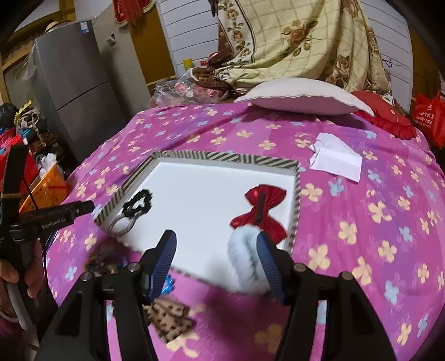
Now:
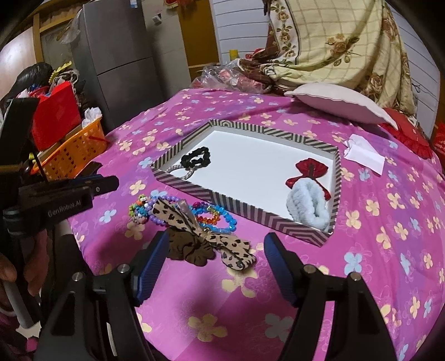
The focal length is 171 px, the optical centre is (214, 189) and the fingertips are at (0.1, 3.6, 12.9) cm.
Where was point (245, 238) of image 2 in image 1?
[184, 298]
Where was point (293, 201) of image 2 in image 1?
[230, 258]
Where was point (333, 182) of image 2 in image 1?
[292, 213]
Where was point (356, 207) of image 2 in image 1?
[324, 239]
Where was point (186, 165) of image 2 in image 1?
[127, 215]
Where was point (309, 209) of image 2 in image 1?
[245, 272]
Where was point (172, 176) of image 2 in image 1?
[115, 229]
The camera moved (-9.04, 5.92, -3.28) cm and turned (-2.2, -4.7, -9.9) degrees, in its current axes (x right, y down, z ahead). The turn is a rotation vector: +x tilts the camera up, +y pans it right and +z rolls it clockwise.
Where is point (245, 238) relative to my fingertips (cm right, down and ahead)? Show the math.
Match in image 1: (184, 298)
Lens distortion: too large to triangulate
Depth by eye ≈ 22.9 cm
Right of the camera ≈ 4.3 cm
Down from the camera ≈ 6.8 cm
From the fingertips = (right, down, depth) - fingertips = (4.3, 6.8, 22.9) - (0.1, 3.6, 12.9) = (4.2, 3.2, 10.0) cm
Between the fingers? no
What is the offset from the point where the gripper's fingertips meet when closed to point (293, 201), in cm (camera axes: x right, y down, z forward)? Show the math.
Match in image 1: (230, 258)
Lens distortion: too large to triangulate
Depth by eye ≈ 22.7 cm
Right of the camera ≈ 11.4 cm
Down from the camera ≈ 1.7 cm
From the fingertips = (right, down, depth) - fingertips = (11.4, 1.7, 22.7) - (0.1, 3.6, 12.9) = (11.3, -1.9, 9.8) cm
Between the fingers? no
